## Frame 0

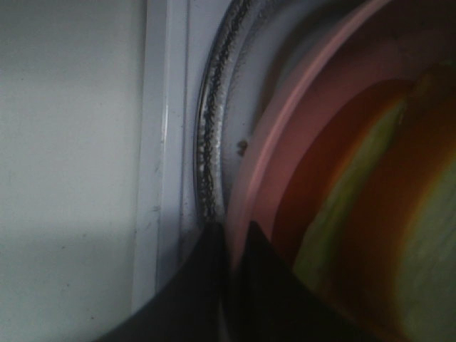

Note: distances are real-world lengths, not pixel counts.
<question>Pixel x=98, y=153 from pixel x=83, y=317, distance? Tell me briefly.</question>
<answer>Estimated: 7.3 centimeters.</answer>
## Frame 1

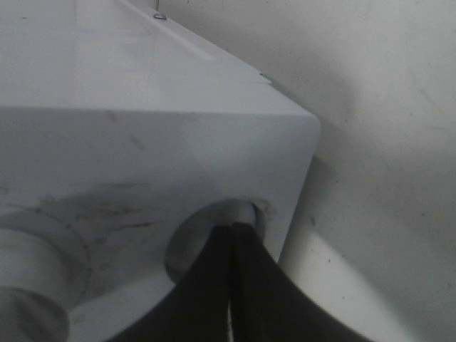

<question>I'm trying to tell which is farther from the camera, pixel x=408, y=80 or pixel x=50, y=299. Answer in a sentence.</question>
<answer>Pixel x=408, y=80 lies farther out.</answer>
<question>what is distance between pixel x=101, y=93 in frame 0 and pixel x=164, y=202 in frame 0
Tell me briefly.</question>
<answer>Roughly 6.9 centimeters.</answer>
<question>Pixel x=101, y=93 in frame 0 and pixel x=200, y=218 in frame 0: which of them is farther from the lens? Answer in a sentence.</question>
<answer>Pixel x=101, y=93 in frame 0 sits farther back.</answer>
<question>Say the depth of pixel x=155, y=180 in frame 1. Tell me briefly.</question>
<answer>Roughly 9.5 centimeters.</answer>
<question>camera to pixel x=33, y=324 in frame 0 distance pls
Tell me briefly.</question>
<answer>Maybe 15.0 centimeters.</answer>
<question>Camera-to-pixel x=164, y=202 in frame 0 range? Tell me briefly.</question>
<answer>Roughly 13.5 centimeters.</answer>
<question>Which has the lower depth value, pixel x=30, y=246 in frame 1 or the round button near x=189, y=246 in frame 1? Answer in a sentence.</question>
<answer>Pixel x=30, y=246 in frame 1 is the nearer one.</answer>
